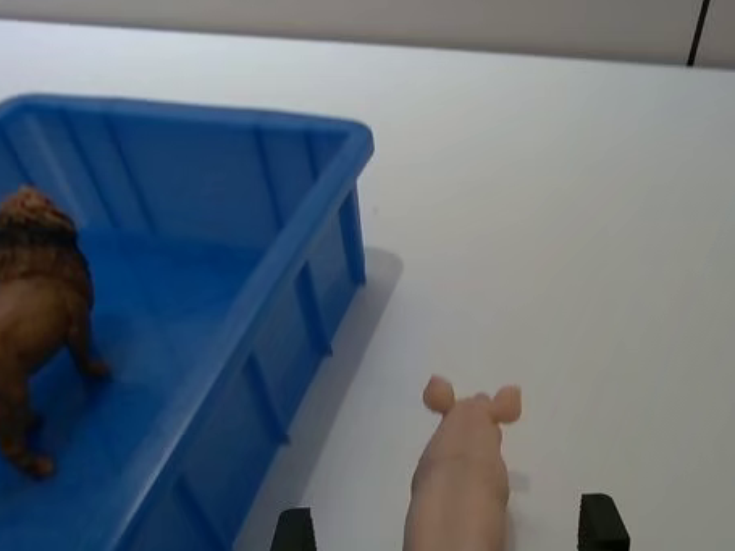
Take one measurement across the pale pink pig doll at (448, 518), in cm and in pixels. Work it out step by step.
Real size: about 2.7 cm
Opposite edges: (407, 515), (505, 523)
Size in pixels = sqrt((505 - 407)^2 + (523 - 515)^2) = 98 px
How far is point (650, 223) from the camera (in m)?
0.329
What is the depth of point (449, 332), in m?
0.283
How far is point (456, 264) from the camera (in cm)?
31.4
